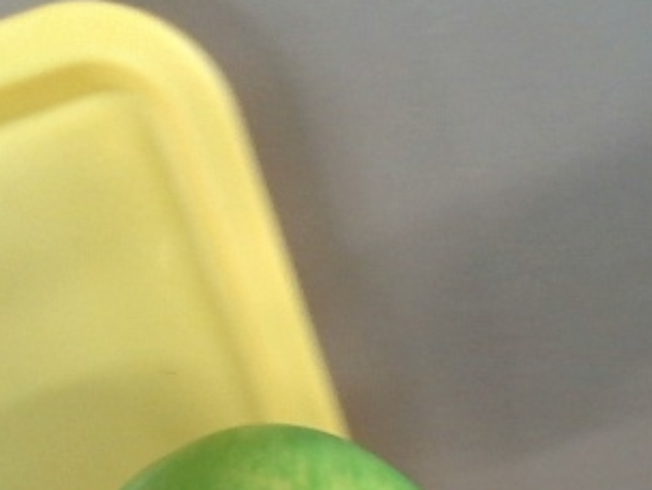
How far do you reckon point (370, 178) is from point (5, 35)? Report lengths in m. 0.107 metres
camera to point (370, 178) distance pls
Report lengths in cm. 25.4 centimetres
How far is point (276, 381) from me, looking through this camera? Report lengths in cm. 23.8 centimetres
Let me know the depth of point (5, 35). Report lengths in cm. 20.3 centimetres
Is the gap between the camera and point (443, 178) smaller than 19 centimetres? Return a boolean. false
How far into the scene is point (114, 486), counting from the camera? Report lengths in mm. 270 millimetres
